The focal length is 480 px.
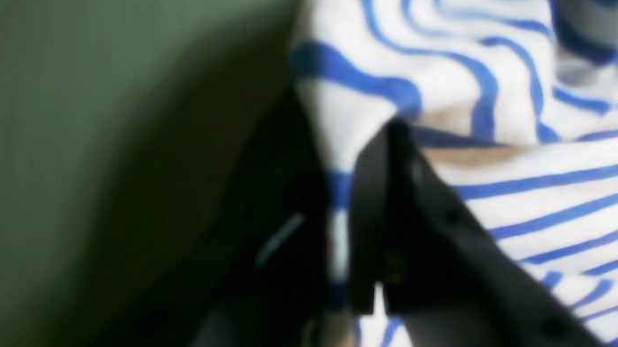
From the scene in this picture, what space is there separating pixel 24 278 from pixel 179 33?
0.210ft

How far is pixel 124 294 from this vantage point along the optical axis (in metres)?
0.119

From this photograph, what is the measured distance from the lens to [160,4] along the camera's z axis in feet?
0.370

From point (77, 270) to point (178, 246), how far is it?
23 millimetres

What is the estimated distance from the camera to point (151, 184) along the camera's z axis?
0.118 metres

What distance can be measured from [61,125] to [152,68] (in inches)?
0.90

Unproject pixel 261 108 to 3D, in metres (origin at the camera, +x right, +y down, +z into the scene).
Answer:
(-0.012, -0.017, 0.127)

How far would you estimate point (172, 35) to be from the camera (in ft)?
0.379

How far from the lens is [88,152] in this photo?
0.366 feet

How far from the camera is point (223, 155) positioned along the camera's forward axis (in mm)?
125

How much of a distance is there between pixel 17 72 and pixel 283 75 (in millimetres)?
59

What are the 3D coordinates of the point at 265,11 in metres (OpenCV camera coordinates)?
(-0.011, -0.041, 0.124)

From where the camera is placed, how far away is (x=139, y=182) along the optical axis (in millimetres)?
117

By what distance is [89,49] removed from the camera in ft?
0.354

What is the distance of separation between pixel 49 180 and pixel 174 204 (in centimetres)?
2.7

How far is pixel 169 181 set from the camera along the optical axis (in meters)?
0.120

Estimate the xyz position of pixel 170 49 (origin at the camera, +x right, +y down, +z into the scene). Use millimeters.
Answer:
(-32, -29, 116)
